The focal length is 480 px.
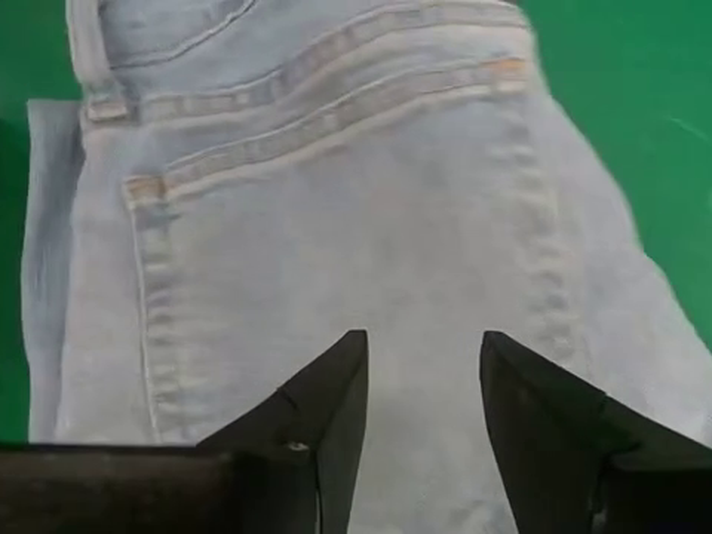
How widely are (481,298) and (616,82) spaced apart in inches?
5.32

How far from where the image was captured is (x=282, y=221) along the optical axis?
0.641ft

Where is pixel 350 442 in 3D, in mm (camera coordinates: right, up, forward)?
(-1, -31, 84)

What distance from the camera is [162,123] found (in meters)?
0.22

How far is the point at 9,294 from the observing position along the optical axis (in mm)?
236

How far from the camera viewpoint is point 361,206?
0.19 m

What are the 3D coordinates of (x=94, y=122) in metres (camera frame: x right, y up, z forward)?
(-0.120, 0.066, 0.221)

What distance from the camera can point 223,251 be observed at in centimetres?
19.6

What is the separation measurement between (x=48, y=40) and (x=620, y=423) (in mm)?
344

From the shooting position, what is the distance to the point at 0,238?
0.25 m

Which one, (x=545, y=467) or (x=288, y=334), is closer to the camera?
(x=545, y=467)

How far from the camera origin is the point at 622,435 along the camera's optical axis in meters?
0.06

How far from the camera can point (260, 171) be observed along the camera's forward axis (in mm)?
201

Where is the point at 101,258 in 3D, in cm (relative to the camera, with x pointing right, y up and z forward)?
(-10.6, 0.3, 20.1)

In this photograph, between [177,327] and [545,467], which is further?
[177,327]

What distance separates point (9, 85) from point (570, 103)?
305 millimetres

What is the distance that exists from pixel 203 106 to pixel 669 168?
208 mm

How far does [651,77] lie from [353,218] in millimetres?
158

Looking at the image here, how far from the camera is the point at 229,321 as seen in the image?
0.619ft

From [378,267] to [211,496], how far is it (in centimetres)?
15.0

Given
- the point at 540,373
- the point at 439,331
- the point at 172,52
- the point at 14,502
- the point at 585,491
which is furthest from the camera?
the point at 172,52

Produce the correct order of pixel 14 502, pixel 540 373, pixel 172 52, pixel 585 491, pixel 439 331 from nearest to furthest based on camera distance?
pixel 14 502 → pixel 585 491 → pixel 540 373 → pixel 439 331 → pixel 172 52

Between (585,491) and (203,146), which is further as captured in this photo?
(203,146)
